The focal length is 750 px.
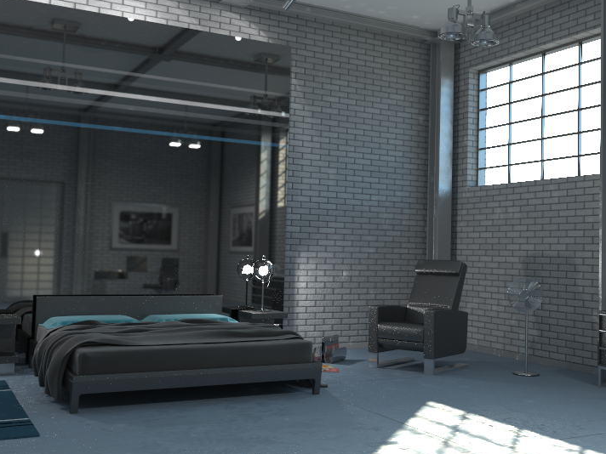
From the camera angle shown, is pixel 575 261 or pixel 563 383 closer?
pixel 563 383

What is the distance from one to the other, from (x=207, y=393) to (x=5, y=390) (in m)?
1.54

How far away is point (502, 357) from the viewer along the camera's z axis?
8.52m

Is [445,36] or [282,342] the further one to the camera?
[445,36]

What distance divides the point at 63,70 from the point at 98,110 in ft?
1.65

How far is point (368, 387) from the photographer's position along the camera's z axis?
21.2 ft

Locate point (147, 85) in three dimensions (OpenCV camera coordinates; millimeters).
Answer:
(-1602, -1468, 7902)

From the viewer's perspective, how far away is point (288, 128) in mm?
8776

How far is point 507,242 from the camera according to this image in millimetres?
8585

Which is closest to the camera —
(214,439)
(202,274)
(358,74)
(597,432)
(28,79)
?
(214,439)

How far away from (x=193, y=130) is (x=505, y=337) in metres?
4.19

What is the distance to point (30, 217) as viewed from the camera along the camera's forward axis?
739 cm

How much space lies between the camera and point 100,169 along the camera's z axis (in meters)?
7.68

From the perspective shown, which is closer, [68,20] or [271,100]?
[68,20]

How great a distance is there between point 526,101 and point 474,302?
2.48 meters

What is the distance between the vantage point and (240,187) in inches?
328

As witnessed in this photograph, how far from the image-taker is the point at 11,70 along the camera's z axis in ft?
24.1

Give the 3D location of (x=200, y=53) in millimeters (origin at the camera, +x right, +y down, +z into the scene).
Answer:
(-1098, -1871, 8162)

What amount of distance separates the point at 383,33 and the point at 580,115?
2.75m

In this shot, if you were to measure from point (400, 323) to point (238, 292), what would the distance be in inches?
74.5

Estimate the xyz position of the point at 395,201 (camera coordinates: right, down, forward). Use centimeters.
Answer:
(116, -32, 941)

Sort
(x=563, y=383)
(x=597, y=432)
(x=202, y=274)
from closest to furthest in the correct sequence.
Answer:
(x=597, y=432) → (x=563, y=383) → (x=202, y=274)

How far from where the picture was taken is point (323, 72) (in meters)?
8.99
